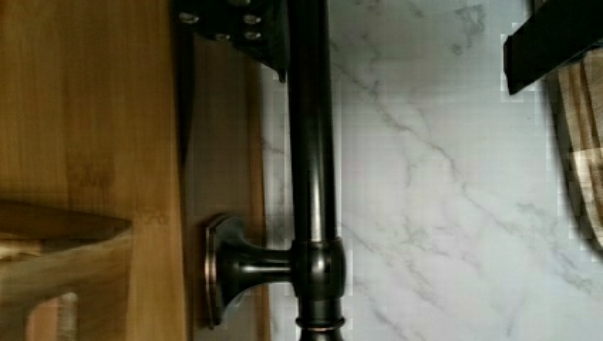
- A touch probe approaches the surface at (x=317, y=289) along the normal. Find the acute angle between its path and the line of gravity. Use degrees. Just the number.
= 5
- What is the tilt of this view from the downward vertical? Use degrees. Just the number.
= 11
